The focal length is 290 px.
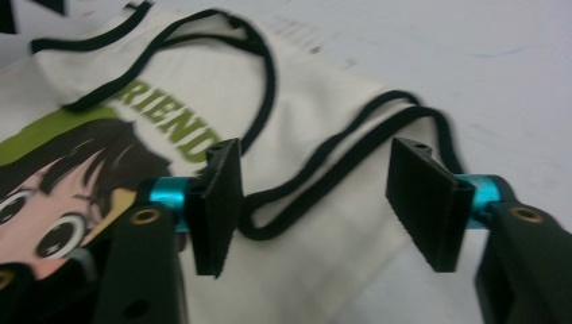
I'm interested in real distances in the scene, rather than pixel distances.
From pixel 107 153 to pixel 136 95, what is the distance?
56 millimetres

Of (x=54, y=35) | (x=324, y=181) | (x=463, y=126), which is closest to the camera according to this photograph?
(x=324, y=181)

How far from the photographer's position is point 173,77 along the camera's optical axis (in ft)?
0.742

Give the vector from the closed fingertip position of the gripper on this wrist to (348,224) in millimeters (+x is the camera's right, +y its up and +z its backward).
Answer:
(20, -22, -22)

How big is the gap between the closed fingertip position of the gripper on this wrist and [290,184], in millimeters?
36

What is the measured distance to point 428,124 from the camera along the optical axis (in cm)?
16.8

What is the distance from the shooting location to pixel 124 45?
271 mm

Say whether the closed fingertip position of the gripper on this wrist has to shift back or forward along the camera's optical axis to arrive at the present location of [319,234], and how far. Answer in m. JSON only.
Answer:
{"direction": "forward", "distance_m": 0.021}

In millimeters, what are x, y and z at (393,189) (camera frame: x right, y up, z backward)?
(37, -10, -101)

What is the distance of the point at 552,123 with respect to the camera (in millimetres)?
161

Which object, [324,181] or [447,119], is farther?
[447,119]

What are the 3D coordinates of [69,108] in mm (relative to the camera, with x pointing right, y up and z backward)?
(-159, 39, -214)

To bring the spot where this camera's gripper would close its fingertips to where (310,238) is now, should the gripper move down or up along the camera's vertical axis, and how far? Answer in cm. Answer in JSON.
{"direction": "down", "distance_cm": 2.8}

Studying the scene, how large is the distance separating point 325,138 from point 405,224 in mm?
83

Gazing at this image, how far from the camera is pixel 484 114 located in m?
0.170

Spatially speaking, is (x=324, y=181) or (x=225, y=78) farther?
(x=225, y=78)

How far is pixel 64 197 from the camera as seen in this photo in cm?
16.2

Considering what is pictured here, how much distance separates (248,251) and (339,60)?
0.511 ft

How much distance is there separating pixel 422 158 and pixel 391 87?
12.3 centimetres

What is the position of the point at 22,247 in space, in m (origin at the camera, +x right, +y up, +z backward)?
(-0.131, -0.043, -0.145)

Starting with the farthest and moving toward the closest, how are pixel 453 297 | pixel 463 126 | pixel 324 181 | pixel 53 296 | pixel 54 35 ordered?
pixel 54 35 > pixel 463 126 > pixel 324 181 > pixel 453 297 > pixel 53 296

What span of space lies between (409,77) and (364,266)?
135mm

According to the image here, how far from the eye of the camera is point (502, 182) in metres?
0.077

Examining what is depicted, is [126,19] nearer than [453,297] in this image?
No

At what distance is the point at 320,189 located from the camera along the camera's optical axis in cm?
14.2

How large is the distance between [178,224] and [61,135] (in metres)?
0.175

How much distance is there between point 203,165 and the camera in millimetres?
165
